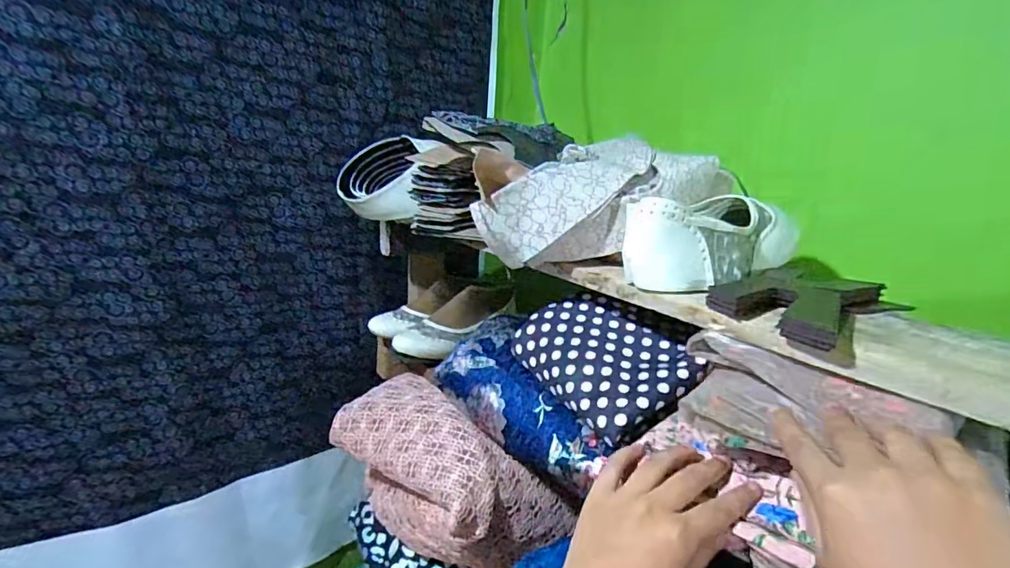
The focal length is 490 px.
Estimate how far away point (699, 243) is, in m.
0.45
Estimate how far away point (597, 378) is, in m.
0.46
